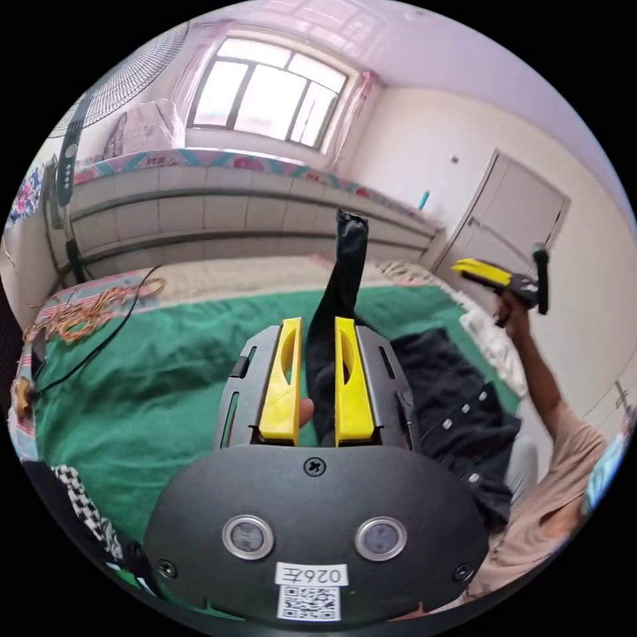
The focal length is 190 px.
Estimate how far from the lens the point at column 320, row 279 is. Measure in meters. 0.7 m
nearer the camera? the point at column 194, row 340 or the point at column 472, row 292 The point at column 194, row 340
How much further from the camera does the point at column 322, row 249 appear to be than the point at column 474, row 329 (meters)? 0.7 m
